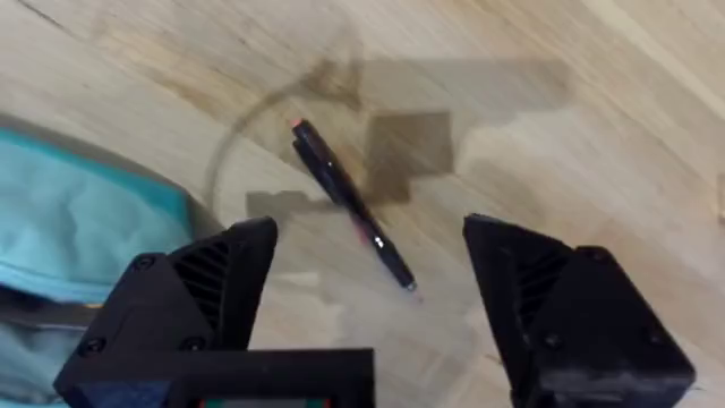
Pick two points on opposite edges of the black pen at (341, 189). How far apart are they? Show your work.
Actual span ≈ 14.5 cm
Edge pixels: (293, 122), (418, 297)
Apparent span = √((418 - 293)² + (297 - 122)²) = 215 px
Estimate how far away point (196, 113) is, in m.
0.25
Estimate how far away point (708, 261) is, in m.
0.30
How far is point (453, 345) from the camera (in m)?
0.30
